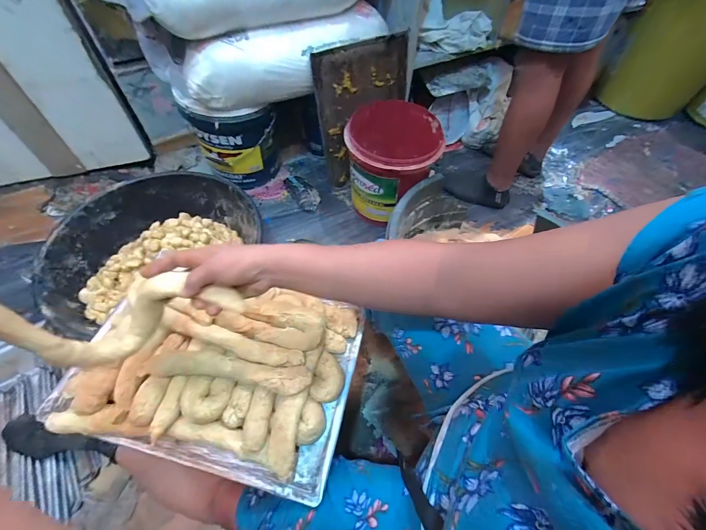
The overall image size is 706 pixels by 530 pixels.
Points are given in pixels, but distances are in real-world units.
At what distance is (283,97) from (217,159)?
311 millimetres

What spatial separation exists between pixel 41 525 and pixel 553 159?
1598 millimetres

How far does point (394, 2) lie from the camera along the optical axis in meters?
0.94

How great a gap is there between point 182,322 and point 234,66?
66.6 cm

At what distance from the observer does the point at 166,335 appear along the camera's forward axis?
48.2 centimetres

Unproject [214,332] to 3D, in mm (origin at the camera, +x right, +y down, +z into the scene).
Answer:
(-216, 105, 471)

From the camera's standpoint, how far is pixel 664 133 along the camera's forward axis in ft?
4.20

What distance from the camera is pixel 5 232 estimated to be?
3.204 feet

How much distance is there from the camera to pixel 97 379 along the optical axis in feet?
1.46

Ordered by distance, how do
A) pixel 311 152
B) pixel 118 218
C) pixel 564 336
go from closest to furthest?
pixel 564 336 < pixel 118 218 < pixel 311 152

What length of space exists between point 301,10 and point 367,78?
0.25m

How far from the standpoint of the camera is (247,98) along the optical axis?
0.86 m

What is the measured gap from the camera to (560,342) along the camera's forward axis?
26.3cm

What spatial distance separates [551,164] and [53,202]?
1.88 m

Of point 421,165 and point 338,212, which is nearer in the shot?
point 421,165

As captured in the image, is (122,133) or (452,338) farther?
(122,133)

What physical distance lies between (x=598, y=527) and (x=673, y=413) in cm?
7.4

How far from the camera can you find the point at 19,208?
1.00m

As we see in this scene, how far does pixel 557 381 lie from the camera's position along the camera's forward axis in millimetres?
241

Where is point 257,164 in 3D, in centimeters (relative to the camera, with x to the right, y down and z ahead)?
(-33.7, -35.4, 106.2)

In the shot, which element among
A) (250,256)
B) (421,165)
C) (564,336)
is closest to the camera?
(564,336)

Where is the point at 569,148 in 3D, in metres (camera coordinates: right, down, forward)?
(0.912, -0.492, 1.274)

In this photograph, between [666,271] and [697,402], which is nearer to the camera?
[697,402]
